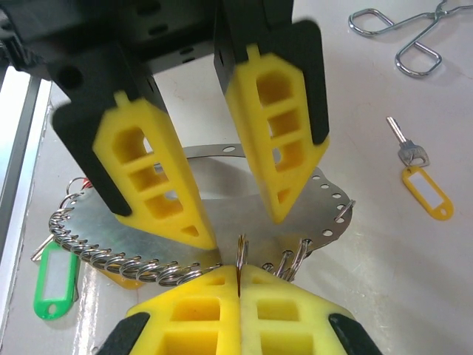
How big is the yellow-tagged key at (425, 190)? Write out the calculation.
Real size ≈ 4.8 cm
Opposite edges: (406, 168), (448, 217)
Apparent size = √((448 - 406)² + (217 - 168)²) = 65 px
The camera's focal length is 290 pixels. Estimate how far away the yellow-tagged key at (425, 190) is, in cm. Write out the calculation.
Distance from the camera = focal length · real size / apparent size = 290 · 4.8 / 65 = 21.4 cm
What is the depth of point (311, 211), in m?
0.126
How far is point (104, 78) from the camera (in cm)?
8.0
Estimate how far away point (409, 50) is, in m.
0.301
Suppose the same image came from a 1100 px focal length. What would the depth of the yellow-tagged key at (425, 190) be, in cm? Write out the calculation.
Distance from the camera = focal length · real size / apparent size = 1100 · 4.8 / 65 = 81.2 cm
